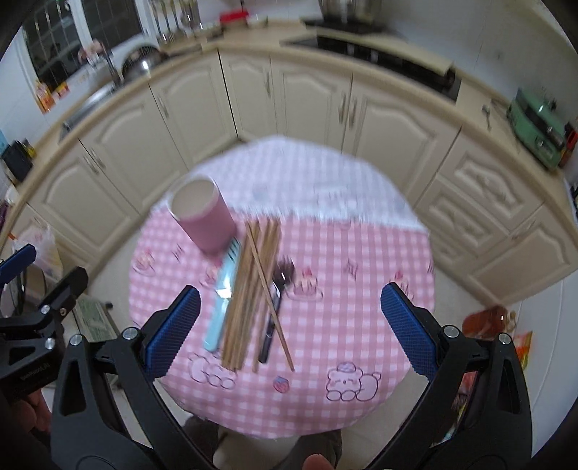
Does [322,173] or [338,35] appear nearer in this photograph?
[322,173]

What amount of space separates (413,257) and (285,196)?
26.0cm

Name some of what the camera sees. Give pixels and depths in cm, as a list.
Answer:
- light blue knife (222, 303): 32.4 cm
- pink cup (203, 220): 29.4 cm
- pink checked cloth (343, 296): 32.5 cm
- dark fork (276, 307): 32.0 cm

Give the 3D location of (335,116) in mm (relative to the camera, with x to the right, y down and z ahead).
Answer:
(181, -436, 829)

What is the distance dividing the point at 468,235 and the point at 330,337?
0.82 m

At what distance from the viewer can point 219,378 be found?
0.860ft

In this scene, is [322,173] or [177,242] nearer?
[177,242]

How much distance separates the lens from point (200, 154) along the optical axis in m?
1.33

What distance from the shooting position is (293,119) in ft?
3.31

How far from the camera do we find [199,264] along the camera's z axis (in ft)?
1.18

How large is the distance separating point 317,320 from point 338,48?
958 millimetres

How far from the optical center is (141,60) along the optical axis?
29.59 inches

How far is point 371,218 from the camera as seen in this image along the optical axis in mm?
389

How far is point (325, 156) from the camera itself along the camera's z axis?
1.544 feet

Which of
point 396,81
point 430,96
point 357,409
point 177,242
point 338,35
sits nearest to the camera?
point 357,409

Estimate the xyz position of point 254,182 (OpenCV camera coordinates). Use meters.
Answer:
(-0.074, -0.081, 0.441)

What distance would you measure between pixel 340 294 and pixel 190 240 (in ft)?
0.92

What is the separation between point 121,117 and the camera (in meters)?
0.75
